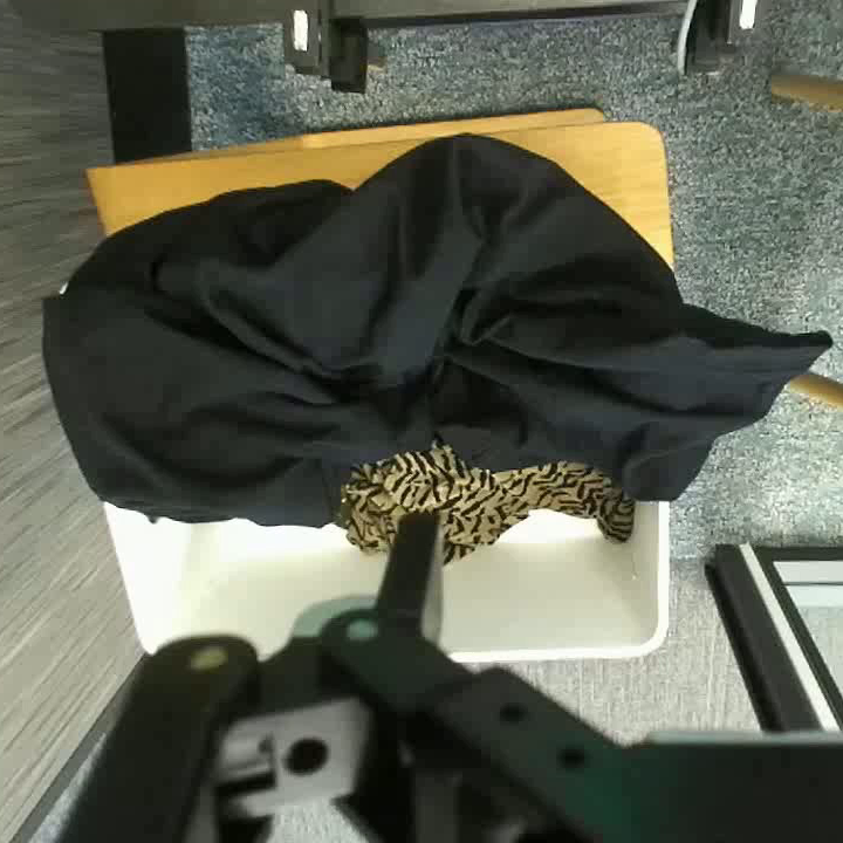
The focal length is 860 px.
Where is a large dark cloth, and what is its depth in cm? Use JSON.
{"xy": [416, 328], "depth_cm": 51.1}
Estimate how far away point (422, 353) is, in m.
0.530
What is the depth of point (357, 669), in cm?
10.7
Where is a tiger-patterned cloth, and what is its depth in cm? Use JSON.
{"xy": [427, 492], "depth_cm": 67.4}
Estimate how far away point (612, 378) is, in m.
0.531
